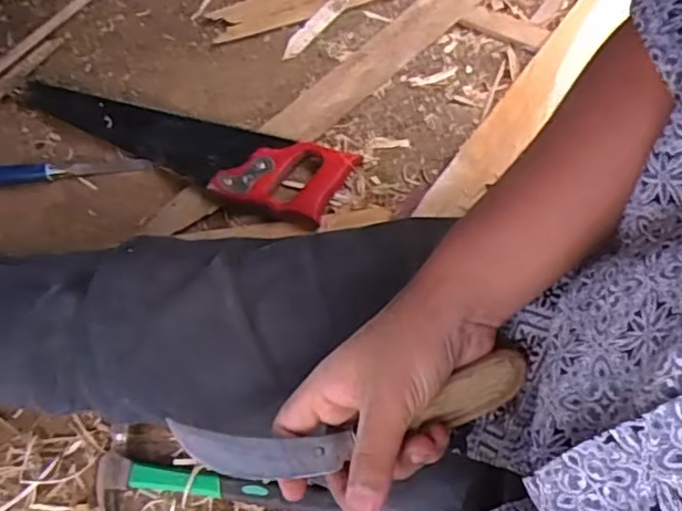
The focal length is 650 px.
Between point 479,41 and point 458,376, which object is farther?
point 479,41

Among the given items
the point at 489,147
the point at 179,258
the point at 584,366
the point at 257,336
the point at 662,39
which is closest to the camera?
the point at 584,366

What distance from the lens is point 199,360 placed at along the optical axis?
0.471 m

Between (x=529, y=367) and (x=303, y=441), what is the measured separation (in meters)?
0.136

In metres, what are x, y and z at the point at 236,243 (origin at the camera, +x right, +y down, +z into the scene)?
(-0.083, -0.009, 0.519)

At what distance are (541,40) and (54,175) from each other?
58.8 cm

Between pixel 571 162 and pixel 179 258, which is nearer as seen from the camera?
pixel 571 162

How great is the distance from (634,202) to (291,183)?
1.470ft

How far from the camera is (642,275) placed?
0.268 meters

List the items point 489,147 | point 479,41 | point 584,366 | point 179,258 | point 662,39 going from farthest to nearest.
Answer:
point 479,41
point 489,147
point 179,258
point 662,39
point 584,366

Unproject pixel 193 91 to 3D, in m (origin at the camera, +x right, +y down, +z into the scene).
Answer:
(-0.183, -0.203, 0.805)

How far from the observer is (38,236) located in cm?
77.1

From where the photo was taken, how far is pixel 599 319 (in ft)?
0.936

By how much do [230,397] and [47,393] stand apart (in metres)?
0.202

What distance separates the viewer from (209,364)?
1.540 feet

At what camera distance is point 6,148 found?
2.753 ft

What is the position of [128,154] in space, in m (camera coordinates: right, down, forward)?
(-0.254, -0.121, 0.779)

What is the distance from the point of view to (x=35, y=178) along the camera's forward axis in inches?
31.47

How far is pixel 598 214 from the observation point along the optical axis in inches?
13.59

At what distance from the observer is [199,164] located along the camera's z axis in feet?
2.447

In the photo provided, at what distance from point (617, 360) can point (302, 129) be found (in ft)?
1.749

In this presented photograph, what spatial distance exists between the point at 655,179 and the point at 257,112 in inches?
21.44

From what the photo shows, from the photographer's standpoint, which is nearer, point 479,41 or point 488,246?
point 488,246
